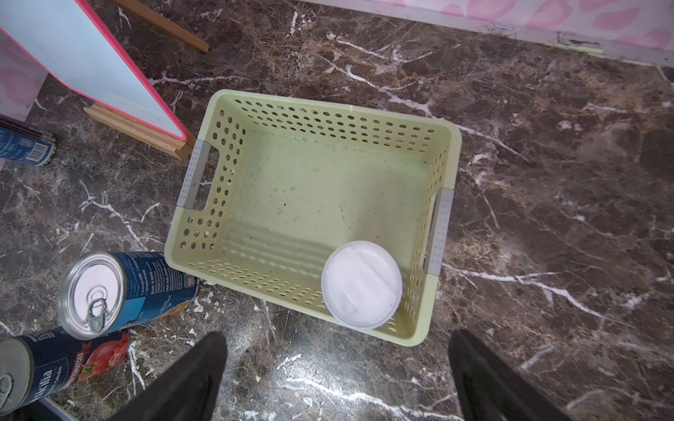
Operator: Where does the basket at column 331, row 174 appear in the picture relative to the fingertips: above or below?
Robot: above
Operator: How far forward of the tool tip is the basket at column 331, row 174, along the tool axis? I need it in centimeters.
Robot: 26.2
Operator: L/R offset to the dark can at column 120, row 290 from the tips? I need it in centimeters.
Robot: left: 22.8
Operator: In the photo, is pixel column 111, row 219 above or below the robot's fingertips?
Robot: above
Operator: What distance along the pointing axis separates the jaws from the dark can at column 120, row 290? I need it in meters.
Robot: 0.123
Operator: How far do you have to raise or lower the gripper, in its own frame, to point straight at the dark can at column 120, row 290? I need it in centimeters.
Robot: down: 9.3
